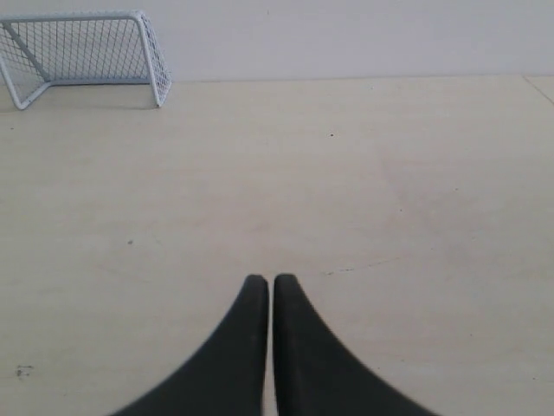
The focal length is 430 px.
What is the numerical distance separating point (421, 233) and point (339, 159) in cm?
13.6

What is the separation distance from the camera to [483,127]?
52.9cm

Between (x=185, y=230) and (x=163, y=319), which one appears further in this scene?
(x=185, y=230)

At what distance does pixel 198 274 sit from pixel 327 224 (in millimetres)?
125

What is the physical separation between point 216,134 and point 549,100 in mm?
453

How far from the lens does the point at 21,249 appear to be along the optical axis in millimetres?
378

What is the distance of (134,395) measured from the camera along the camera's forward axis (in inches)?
10.62

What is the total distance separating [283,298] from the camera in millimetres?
100

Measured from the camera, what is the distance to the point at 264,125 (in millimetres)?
550

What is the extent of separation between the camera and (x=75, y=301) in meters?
0.331

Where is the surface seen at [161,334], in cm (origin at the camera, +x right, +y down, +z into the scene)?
(-8.1, 10.3, 30.4)

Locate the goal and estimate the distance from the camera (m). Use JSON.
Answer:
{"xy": [86, 54], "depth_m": 0.630}

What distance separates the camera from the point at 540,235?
0.374 metres

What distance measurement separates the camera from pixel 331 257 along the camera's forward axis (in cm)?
35.9

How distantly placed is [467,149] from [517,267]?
182 millimetres

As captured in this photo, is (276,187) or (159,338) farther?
(276,187)

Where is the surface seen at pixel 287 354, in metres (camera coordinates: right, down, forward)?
(0.002, 0.030, 0.078)

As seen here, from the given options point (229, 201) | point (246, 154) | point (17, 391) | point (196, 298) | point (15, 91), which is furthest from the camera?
point (15, 91)
